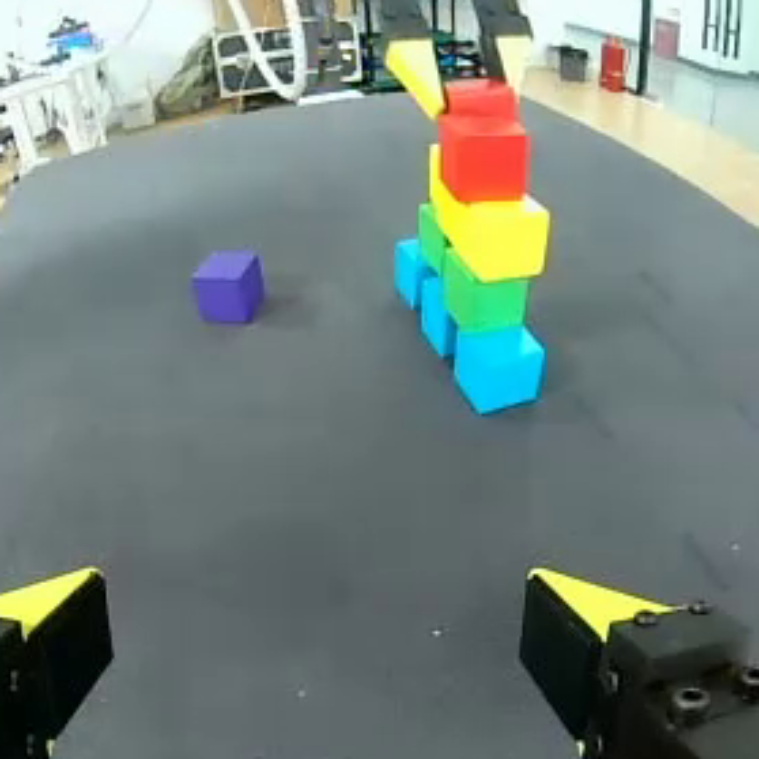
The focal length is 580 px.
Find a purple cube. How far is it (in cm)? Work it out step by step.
Location: (229, 276)
Edges: (228, 251), (228, 322)
Size in the image = 322 - 251 = 71 px
Actual size ~ 4.1 cm
Distance = focal length * actual size / size in the image = 580 * 4.1 / 71 = 33.5 cm
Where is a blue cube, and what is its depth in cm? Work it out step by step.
Location: (501, 363)
Edges: (455, 369), (542, 369)
Size in the image = 542 - 455 = 87 px
Actual size ~ 4.0 cm
Distance = focal length * actual size / size in the image = 580 * 4.0 / 87 = 26.7 cm
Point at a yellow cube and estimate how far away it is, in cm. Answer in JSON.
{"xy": [496, 235], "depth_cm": 22.0}
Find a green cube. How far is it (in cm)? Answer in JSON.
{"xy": [477, 303], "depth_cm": 24.1}
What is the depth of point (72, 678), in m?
0.081
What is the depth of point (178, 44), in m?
3.408
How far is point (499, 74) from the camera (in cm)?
24.0
